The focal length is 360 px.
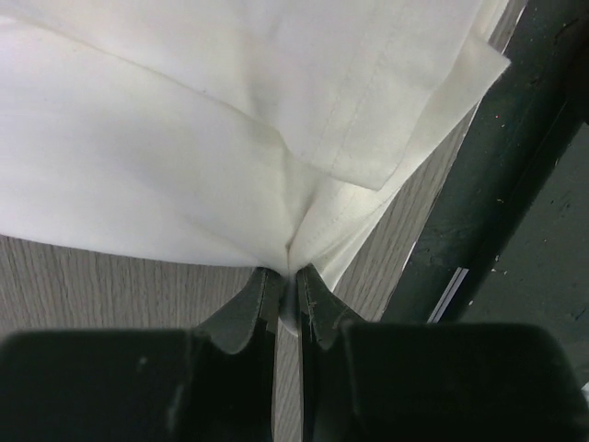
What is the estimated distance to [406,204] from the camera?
0.155 m

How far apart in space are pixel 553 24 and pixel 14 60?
19.2 cm

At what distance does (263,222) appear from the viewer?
14.4 centimetres

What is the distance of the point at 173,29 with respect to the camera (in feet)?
0.362

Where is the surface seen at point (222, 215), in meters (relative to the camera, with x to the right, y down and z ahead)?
(-0.029, -0.003, 0.146)

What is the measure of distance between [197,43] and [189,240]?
0.254 feet

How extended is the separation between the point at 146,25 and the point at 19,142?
69 millimetres

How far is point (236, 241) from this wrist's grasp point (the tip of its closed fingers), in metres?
0.024

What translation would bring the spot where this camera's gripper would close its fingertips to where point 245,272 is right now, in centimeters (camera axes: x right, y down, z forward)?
(-2.1, 0.5, 2.3)

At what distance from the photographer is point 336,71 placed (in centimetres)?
10.7

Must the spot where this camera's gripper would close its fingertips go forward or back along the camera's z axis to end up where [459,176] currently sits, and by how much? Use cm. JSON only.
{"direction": "forward", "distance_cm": 1.9}

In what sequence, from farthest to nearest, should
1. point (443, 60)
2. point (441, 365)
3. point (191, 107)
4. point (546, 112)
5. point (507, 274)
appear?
point (507, 274), point (546, 112), point (191, 107), point (443, 60), point (441, 365)

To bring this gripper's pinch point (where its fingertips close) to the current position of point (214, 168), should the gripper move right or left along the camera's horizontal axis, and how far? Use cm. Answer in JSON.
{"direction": "left", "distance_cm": 2.7}

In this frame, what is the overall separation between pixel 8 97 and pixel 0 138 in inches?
0.69

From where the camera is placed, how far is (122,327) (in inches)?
7.44

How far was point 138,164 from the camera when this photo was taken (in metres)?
0.137

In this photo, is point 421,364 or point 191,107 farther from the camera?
point 191,107

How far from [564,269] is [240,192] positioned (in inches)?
6.32

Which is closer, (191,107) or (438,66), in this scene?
(438,66)

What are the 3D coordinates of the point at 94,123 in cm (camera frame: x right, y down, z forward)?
(-7.3, -3.6, 13.0)

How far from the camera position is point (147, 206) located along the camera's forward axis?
0.147 m

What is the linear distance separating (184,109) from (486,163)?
133 millimetres

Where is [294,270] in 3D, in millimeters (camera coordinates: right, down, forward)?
(-1, 19, 143)

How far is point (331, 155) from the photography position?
11.7 cm

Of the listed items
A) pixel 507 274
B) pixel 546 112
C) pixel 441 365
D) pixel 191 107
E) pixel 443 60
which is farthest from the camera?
pixel 507 274

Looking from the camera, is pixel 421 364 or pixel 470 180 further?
pixel 470 180

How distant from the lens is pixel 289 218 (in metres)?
0.144
